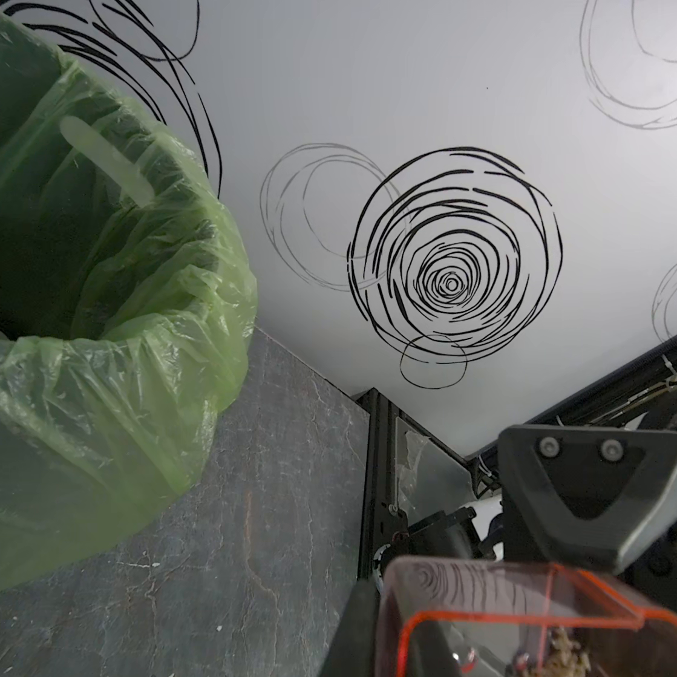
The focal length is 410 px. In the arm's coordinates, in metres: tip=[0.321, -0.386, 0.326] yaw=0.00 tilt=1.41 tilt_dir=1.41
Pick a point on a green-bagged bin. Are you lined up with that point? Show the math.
Green-bagged bin: pixel (8, 202)
Spot straight below the gripper: (386, 596)
Error right in the picture ~ -0.178 m
Error up in the picture ~ 0.218 m
Picture right, in the arm's axes = (cos(yaw), sin(yaw)) = (cos(0.00), sin(0.00)) = (1.000, 0.000)
Picture up, in the arm's axes = (-sin(yaw), cos(yaw)) = (0.000, 1.000)
Move = error right * picture right + error up * picture up = -0.178 * (1.000, 0.000) + 0.218 * (0.000, 1.000) = (-0.178, 0.218) m
New position = tip + move = (0.321, -0.386) + (-0.178, 0.218) = (0.143, -0.168) m
Length of the move = sqrt((-0.178)**2 + 0.218**2) = 0.281 m
Lined up (within 0.02 m)? 0.281 >= 0.02, so no
